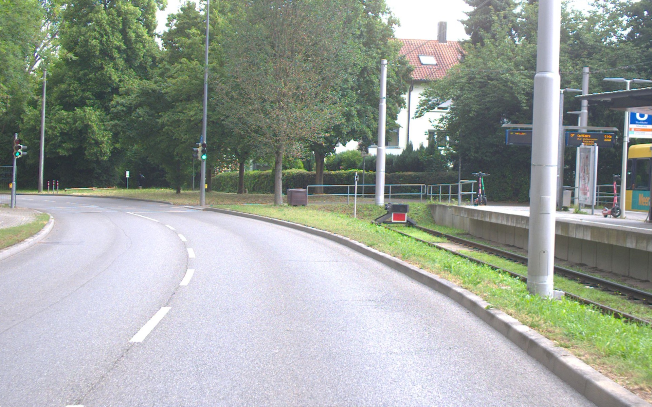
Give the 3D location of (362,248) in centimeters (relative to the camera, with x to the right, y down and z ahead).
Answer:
(84, 105, 2520)

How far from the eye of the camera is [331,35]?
157ft

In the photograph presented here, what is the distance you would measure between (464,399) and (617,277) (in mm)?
18150

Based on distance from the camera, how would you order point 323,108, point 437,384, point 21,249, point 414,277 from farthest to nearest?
point 323,108
point 21,249
point 414,277
point 437,384

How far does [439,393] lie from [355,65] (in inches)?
1595

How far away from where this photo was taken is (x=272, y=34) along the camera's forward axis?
152 feet

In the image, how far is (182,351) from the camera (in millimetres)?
10323

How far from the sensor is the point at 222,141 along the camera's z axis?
62.6m

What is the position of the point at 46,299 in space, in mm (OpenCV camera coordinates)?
(-3533, 1263, 14799)

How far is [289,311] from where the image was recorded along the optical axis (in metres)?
13.6

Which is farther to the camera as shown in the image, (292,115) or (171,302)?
(292,115)

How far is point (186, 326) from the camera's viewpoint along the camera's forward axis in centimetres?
1214

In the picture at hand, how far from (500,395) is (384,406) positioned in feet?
3.46

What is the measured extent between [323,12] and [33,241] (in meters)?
25.5

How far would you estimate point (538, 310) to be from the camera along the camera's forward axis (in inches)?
487

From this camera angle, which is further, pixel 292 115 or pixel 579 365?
pixel 292 115

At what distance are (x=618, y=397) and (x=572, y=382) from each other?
3.56 feet

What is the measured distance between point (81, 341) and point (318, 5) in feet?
121

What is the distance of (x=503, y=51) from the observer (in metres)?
57.7

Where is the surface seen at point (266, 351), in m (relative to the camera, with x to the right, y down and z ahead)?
(-0.52, 1.37, 10.55)

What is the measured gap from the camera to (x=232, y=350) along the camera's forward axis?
10.5m

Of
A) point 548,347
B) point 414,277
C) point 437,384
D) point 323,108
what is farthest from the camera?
point 323,108
